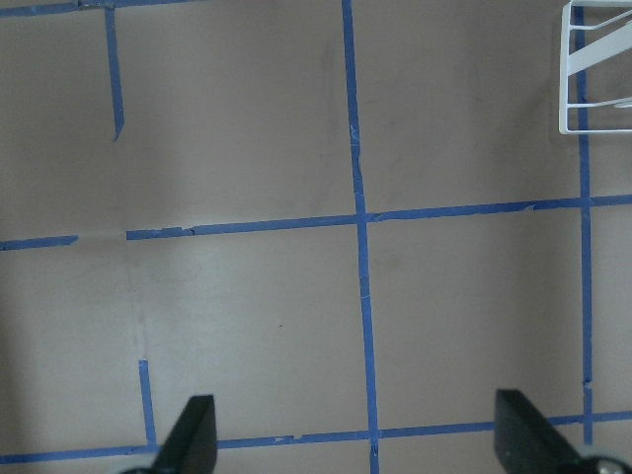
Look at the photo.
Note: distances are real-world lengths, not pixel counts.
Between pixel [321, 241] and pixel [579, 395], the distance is 13.1 in.
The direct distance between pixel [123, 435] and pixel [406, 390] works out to 12.5 in.
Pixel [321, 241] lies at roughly 19.2 in from the camera.
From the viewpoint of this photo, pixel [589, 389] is 19.8 in away.
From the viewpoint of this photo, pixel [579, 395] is 19.8 in away.
